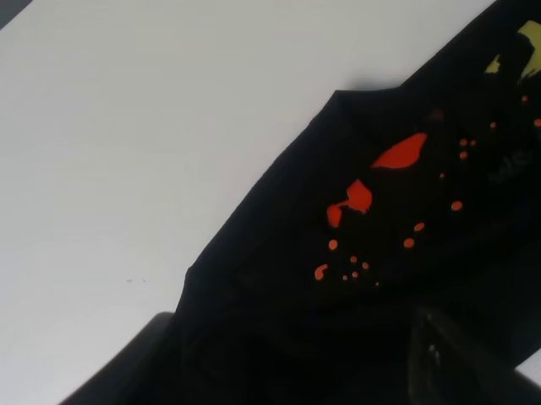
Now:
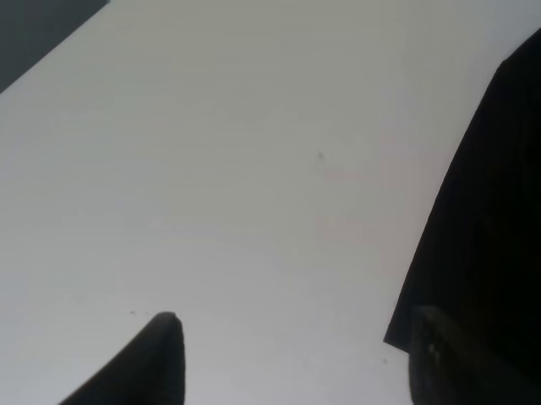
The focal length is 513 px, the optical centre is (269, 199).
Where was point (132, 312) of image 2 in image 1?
[129, 284]
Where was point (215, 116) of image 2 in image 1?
[210, 74]
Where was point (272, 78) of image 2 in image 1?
[271, 30]
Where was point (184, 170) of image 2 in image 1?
[179, 133]
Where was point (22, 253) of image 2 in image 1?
[12, 224]
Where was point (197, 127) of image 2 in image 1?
[191, 87]
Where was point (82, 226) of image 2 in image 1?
[73, 195]
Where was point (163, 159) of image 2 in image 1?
[156, 121]
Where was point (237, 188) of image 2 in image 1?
[236, 152]
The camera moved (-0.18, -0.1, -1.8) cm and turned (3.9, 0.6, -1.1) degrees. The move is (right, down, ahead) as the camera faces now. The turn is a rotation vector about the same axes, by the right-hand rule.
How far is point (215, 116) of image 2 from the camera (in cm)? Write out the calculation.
Same point in image 1: (210, 74)
Lens distortion: small
Corrected for the turn = (210, 74) rotated by (-3.9, -0.6, 1.1) degrees = (207, 109)
Disparity in x = 207 - 215 = -8 px, too small to triangulate
Depth by eye ~ 30.6 cm
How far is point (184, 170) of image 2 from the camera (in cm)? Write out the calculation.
Same point in image 1: (179, 133)
Lens distortion: small
Corrected for the turn = (179, 133) rotated by (-3.9, -0.6, 1.1) degrees = (175, 166)
Disparity in x = 175 - 184 = -9 px, too small to triangulate
Depth by eye ~ 30.6 cm
